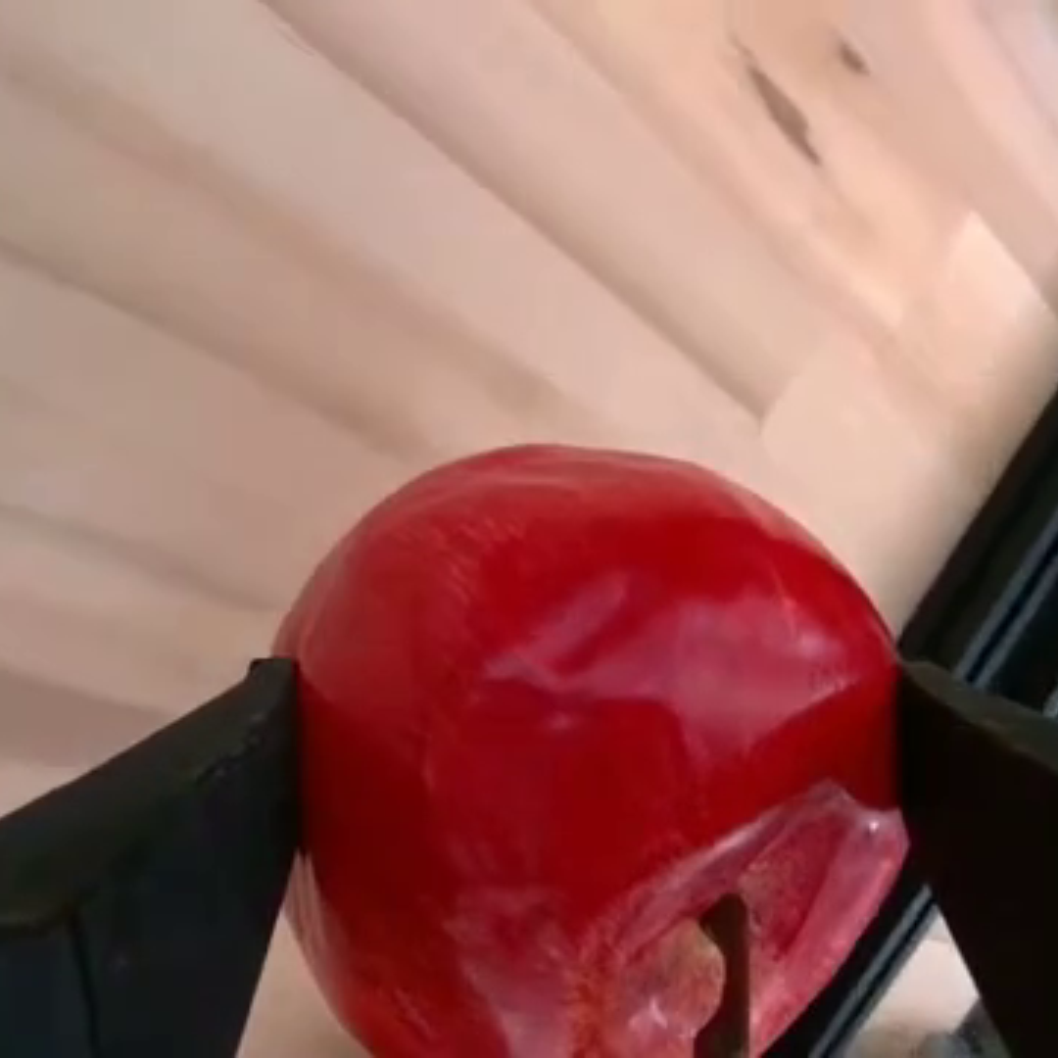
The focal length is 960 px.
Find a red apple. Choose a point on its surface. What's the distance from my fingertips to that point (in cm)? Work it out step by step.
Where the fingertips would meet: pixel (615, 695), depth ~ 10.9 cm
Red apple: pixel (589, 645), depth ~ 8.7 cm
Ahead = object depth - fingertip depth = 8.7 - 10.9 = -2.2 cm
Right of the fingertips ~ -0.4 cm
Down from the fingertips ~ -0.8 cm
Distance = sqrt(ahead**2 + right**2 + down**2) = sqrt((-2.2)**2 + (-0.4)**2 + (-0.8)**2) = 2.4 cm
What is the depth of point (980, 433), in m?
0.269
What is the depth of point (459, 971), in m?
0.087
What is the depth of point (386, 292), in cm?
17.7
